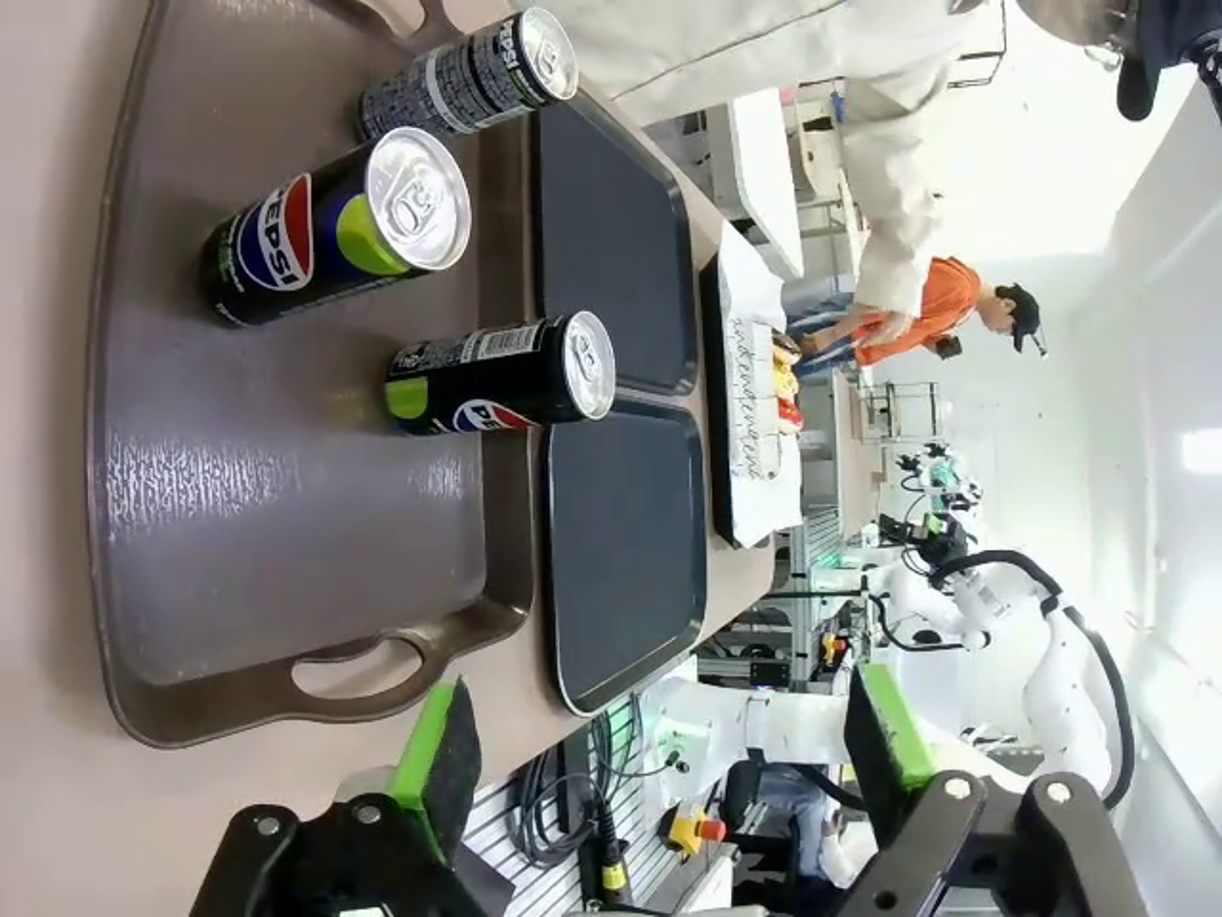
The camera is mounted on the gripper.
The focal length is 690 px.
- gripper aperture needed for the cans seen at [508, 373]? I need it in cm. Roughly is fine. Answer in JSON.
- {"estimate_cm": 5}
